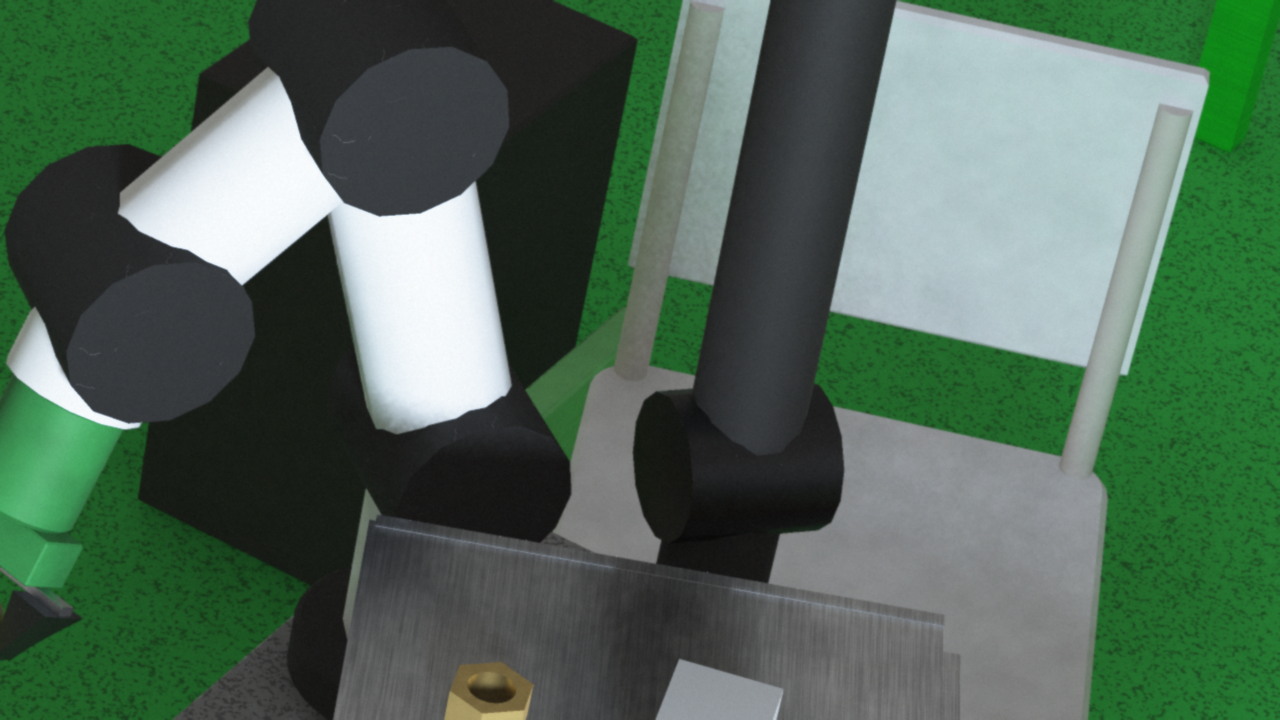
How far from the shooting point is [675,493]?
9.184ft

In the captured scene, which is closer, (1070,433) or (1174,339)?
(1070,433)

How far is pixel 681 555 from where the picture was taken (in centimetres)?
284.2

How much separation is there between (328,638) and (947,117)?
1.154m

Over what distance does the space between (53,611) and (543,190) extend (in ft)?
5.742

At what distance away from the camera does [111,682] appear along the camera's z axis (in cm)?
435.7

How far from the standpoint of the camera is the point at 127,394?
2.700 meters

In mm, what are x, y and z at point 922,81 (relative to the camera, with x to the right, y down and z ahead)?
(225, -222, 3891)

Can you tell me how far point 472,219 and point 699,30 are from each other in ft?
3.905

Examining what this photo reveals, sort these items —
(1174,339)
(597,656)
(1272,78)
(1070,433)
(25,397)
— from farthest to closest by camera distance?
(1272,78)
(1174,339)
(1070,433)
(25,397)
(597,656)

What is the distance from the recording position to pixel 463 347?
2.747 meters

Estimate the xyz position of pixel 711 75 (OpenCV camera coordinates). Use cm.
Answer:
(5.7, -22.8, 391.3)

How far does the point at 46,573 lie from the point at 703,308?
2.319 metres

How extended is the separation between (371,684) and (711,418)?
38.9 centimetres

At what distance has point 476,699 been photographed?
2.438 m

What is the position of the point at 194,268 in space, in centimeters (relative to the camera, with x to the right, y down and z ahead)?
(-24.3, -5.0, 266.6)

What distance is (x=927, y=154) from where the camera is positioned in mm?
3927

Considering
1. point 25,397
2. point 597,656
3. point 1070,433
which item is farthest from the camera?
point 1070,433

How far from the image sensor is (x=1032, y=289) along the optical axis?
3983 millimetres

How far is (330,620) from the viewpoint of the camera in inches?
114.63

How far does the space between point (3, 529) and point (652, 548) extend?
1199 mm
